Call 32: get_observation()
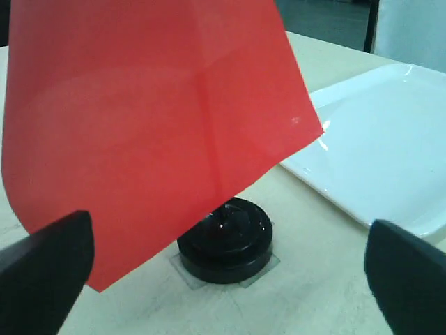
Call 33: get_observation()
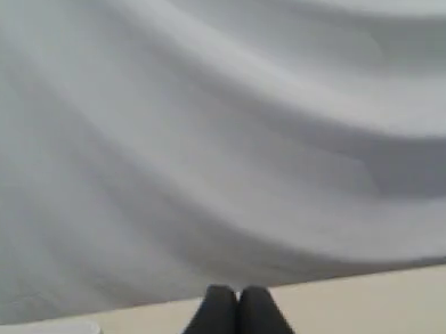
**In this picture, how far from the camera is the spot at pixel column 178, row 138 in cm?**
122.4 centimetres.

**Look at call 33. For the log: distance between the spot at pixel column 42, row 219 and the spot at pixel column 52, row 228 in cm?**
2.9 centimetres.

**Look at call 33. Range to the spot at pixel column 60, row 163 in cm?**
124.3 centimetres.

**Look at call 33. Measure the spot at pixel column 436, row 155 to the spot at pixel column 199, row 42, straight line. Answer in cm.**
56.4 centimetres.

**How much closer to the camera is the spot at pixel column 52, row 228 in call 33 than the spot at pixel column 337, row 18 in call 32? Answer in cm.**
212.4 centimetres.

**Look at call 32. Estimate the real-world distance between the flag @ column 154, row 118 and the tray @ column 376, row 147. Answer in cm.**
25.0 centimetres.

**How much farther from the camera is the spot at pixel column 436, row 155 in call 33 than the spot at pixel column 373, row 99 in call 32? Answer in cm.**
82.9 centimetres.

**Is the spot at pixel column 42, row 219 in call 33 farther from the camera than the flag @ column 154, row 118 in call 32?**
Yes.

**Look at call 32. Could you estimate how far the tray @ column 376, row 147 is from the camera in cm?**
32.6 centimetres.

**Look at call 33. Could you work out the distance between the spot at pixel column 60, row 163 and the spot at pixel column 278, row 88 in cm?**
50.6 centimetres.

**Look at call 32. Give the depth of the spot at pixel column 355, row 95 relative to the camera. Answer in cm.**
40.9 centimetres.

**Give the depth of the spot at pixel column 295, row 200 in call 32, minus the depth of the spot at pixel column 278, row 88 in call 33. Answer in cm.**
-91.8 centimetres.

